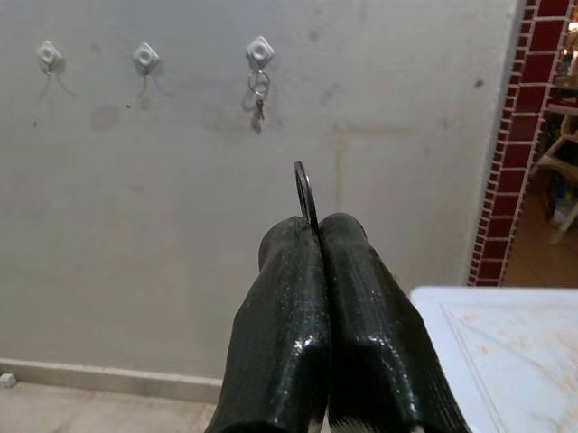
From the camera, how far is the spot at x=433, y=322 in centimeters? Return JSON. -> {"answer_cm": 35.7}
depth from camera for the spot at x=170, y=117
In centimeters, please. Return JSON. -> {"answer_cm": 80.7}
From where the camera stands, is the spot at x=141, y=278 or the spot at x=506, y=88 closer? Return JSON. -> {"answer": "spot at x=506, y=88"}
At what distance from the camera does the spot at x=158, y=136 appear in centimeters? Return JSON. -> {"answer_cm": 82.6}
